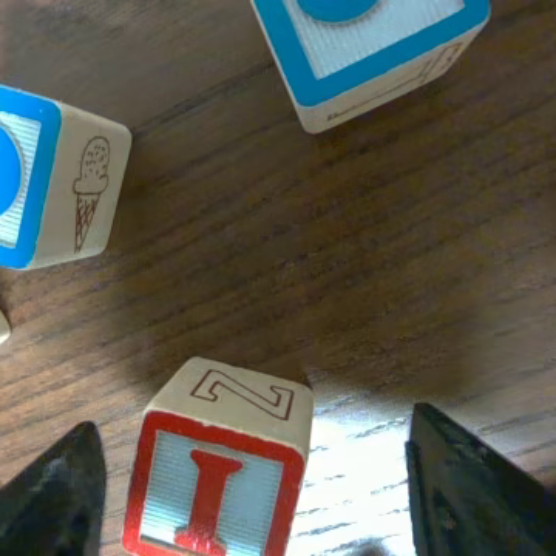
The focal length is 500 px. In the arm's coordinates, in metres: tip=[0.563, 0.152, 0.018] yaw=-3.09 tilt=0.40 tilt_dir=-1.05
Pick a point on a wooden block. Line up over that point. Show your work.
Wooden block: pixel (221, 457)
Where the gripper would land: (240, 459)
Gap right in the picture ≈ -0.001 m
Gap up in the picture ≈ 0.004 m
Picture right, in the arm's axes = (cos(yaw), sin(yaw)) = (cos(-3.09), sin(-3.09)) = (-0.999, -0.052)
Picture up, in the arm's axes = (-sin(yaw), cos(yaw)) = (0.052, -0.999)
Move = gap right × picture right + gap up × picture up = -0.001 × (-0.999, -0.052) + 0.004 × (0.052, -0.999) = (0.001, -0.004) m
Target = tip + move = (0.563, 0.152) + (0.001, -0.004) = (0.564, 0.148) m
Distance to move = √(0.001² + (-0.004)²) = 0.004 m
Lined up to begin with (within 0.02 m)? 0.004 < 0.02, so yes
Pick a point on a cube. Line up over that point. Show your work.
Cube: pixel (362, 48)
Where the gripper would land: (240, 459)
Gap right in the picture ≈ 0.021 m
Gap up in the picture ≈ 0.070 m
Picture right, in the arm's axes = (cos(yaw), sin(yaw)) = (cos(-3.09), sin(-3.09)) = (-0.999, -0.052)
Picture up, in the arm's axes = (-sin(yaw), cos(yaw)) = (0.052, -0.999)
Move = gap right × picture right + gap up × picture up = 0.021 × (-0.999, -0.052) + 0.070 × (0.052, -0.999) = (-0.017, -0.071) m
Target = tip + move = (0.563, 0.152) + (-0.017, -0.071) = (0.546, 0.081) m
Distance to move = √((-0.017)² + (-0.071)²) = 0.073 m
Lined up to begin with (within 0.02 m)? 0.073 ≥ 0.02, so no
